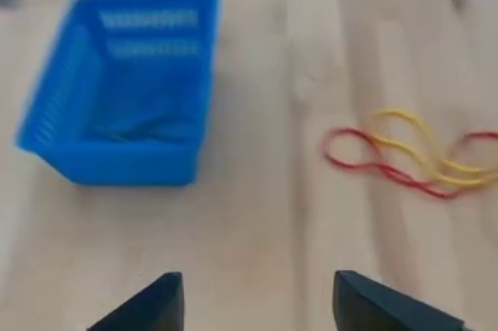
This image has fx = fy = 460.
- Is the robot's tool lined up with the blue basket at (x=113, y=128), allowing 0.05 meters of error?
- no
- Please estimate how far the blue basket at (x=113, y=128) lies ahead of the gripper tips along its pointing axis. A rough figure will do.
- About 25 centimeters.
